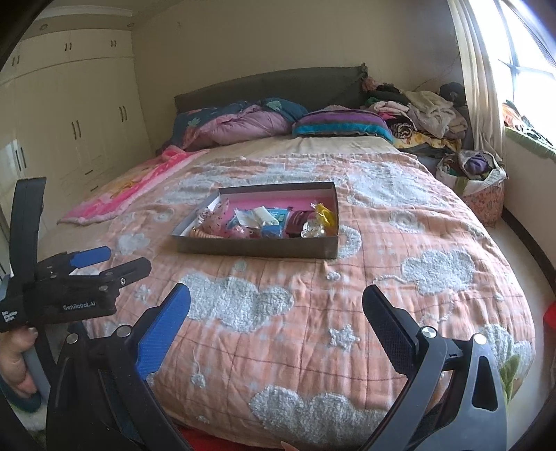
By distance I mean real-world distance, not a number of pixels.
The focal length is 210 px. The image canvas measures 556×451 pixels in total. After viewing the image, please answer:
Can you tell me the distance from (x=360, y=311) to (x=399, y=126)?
160.3 centimetres

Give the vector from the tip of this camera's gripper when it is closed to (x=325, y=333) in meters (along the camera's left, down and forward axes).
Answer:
(-0.055, 0.085, 0.089)

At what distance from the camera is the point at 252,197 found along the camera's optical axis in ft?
1.75

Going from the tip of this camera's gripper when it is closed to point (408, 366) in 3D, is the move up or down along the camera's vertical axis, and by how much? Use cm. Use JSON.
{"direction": "down", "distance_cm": 1.7}

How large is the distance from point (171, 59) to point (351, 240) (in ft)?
9.98

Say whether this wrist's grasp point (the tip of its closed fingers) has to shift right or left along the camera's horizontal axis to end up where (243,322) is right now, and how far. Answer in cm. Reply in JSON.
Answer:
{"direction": "left", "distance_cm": 4.4}

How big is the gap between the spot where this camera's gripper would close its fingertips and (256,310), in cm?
15.9

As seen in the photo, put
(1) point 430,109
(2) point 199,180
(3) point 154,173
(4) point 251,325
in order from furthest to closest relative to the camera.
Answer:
(1) point 430,109 > (3) point 154,173 > (2) point 199,180 > (4) point 251,325

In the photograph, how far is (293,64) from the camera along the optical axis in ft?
5.89

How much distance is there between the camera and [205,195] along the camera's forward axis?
0.62 meters

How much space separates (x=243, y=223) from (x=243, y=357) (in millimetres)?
229

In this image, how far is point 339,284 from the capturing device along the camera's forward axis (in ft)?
0.90

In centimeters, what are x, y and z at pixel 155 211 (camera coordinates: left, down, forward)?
(36.7, -5.0, 57.1)

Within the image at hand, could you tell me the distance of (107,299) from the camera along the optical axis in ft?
0.34

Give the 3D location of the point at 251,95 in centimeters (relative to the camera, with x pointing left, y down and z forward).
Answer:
(26.1, -138.7, 191.5)

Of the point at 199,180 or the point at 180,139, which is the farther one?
the point at 180,139

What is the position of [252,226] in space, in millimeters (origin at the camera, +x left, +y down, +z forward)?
(42, -3, 377)

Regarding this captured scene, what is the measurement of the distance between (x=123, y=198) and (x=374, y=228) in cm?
92.0

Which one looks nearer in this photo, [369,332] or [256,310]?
[369,332]

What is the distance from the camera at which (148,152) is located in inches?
100.67

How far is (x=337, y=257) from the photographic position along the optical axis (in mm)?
317

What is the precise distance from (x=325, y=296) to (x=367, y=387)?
0.437ft

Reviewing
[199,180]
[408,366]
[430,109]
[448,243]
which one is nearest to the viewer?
[408,366]

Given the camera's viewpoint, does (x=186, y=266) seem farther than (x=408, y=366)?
Yes

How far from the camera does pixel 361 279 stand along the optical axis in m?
0.28

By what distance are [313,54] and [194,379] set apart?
257.0cm

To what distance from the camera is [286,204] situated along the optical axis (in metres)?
0.49
